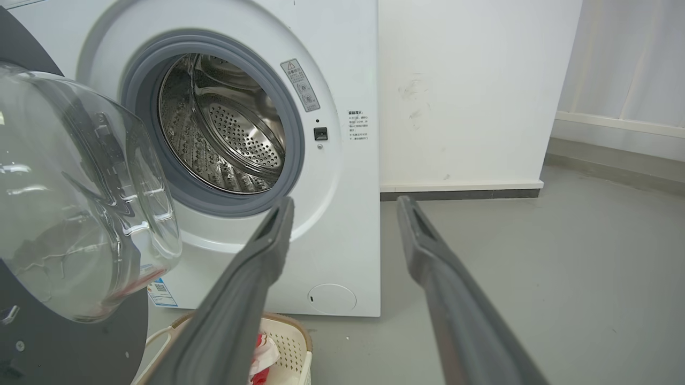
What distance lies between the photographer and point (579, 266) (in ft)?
2.460

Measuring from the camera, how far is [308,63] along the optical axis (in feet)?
1.306

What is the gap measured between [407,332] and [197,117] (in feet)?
2.758

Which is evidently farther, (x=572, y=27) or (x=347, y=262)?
(x=572, y=27)

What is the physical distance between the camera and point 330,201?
0.491 meters

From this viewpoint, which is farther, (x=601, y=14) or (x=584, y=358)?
(x=601, y=14)

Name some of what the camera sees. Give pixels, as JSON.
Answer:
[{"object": "clear bulging glass bowl", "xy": [81, 197]}]

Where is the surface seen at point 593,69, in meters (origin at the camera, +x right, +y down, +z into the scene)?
(1.173, -0.563, 1.179)

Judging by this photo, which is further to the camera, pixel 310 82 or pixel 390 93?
pixel 390 93

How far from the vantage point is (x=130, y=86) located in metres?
0.450

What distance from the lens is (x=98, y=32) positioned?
40.9cm

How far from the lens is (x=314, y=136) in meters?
0.453

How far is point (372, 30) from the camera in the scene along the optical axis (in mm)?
354

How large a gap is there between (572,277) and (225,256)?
35.99 inches

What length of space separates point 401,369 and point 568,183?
1134mm

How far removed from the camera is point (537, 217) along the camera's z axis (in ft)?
3.161

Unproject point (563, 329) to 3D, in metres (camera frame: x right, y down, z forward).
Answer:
(0.518, 0.321, 0.595)

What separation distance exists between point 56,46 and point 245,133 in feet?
1.550
